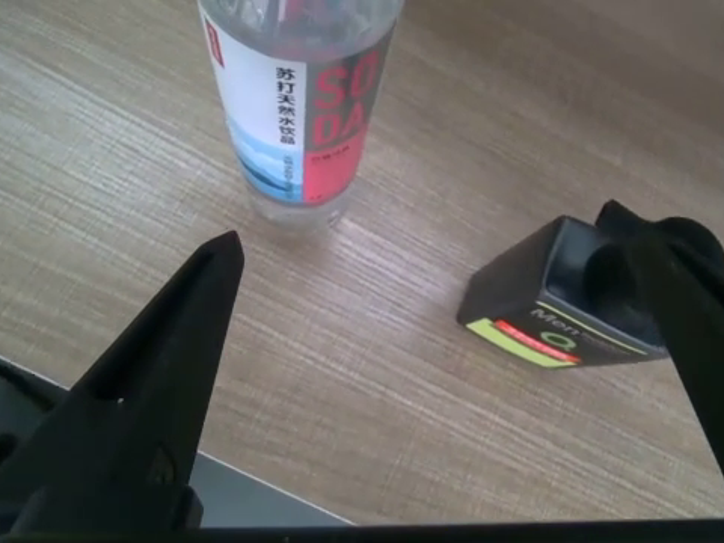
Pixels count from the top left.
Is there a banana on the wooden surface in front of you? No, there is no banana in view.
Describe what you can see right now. A clear plastic soda water bottle and a black item labelled "Men" are on a wood-grain surface, with black gripper fingers at the sides of the view.
Can you tell me whether the spot at pixel (59, 444) or the spot at pixel (593, 166) is closer to the camera? Tell me briefly. Closer: the spot at pixel (59, 444)
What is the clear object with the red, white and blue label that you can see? A plastic drink bottle
how much farther is the spot at pixel (718, 178) compared to the spot at pixel (661, 260)
Tell me briefly. Approximately 8.9 inches.
What distance separates the spot at pixel (370, 273) from the camera? Tell me briefly. 11.0 inches or so.
For this image, determine the depth of the point at pixel (563, 308). Tell me briefly. Maybe 7.3 inches.
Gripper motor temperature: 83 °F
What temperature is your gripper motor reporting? 83 °F
